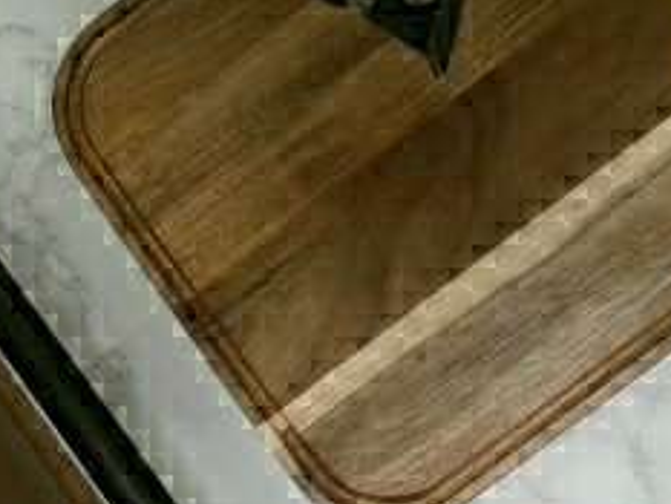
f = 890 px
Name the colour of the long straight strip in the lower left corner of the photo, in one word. Black
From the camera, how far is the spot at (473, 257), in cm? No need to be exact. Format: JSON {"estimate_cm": 43}
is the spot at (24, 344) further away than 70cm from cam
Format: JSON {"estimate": false}
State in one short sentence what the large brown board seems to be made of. The board seems to be made of wood.
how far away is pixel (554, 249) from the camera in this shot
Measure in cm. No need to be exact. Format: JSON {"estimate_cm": 43}
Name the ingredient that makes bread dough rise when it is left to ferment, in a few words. Yeast, usually baker's yeast
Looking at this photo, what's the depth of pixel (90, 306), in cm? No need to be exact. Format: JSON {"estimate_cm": 47}
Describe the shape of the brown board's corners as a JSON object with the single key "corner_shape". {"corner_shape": "rounded"}
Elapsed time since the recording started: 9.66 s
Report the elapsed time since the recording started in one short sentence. The elapsed time since the recording started is 9.66 s.
